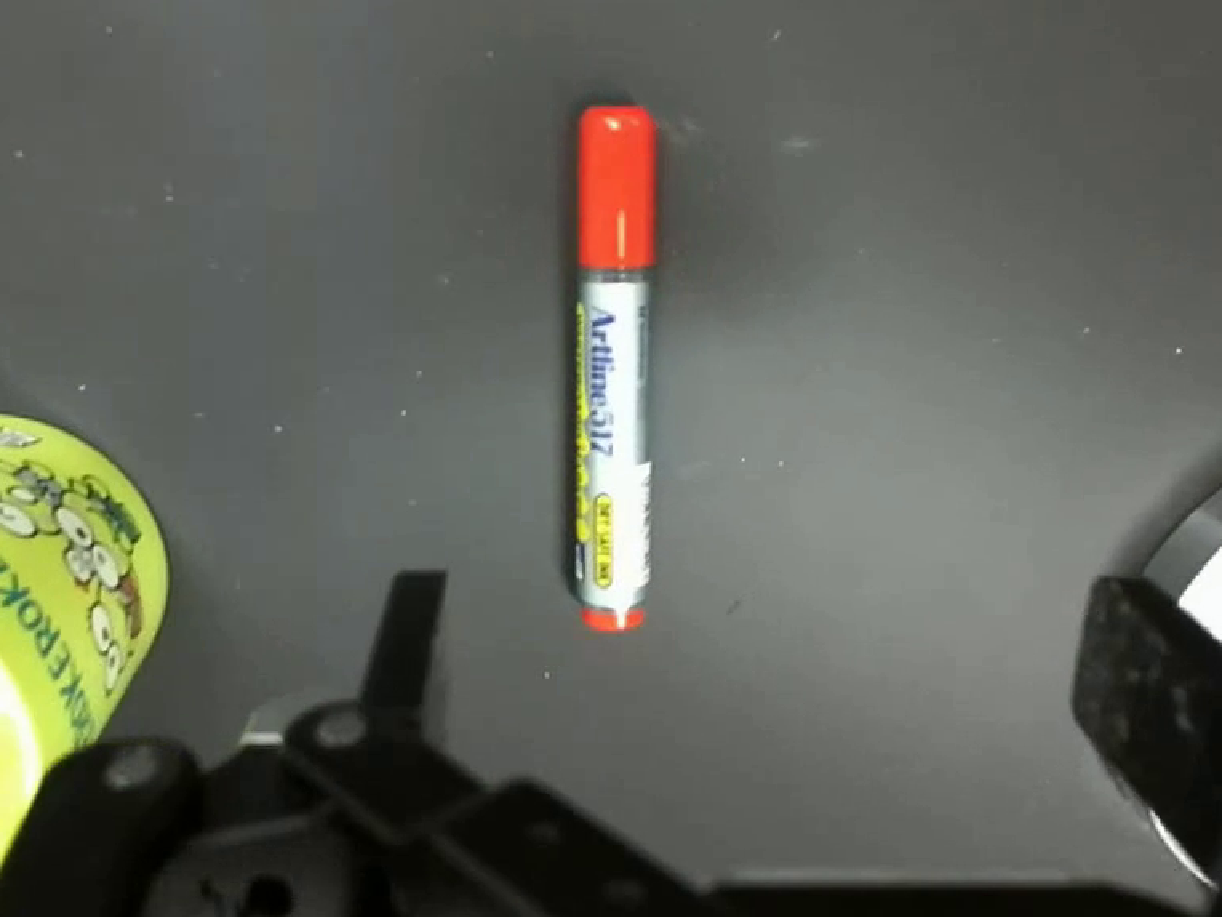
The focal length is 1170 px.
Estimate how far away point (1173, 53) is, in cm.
28.6
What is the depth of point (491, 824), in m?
0.093
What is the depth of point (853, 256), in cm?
29.7
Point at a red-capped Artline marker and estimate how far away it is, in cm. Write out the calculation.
Location: (614, 156)
Edges: (611, 629), (618, 106)
Apparent span = sqrt((618 - 611)^2 + (629 - 106)^2) = 523 px
True span ≈ 13.2 cm
Depth = focal length * true span / apparent span = 1170 * 13.2 / 523 = 29.5 cm
